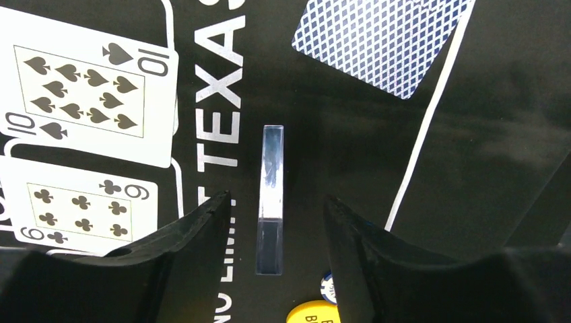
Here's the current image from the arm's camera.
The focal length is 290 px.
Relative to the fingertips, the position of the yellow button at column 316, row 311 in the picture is lower.
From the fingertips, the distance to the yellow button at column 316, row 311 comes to 11 cm.
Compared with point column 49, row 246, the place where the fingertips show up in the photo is higher.
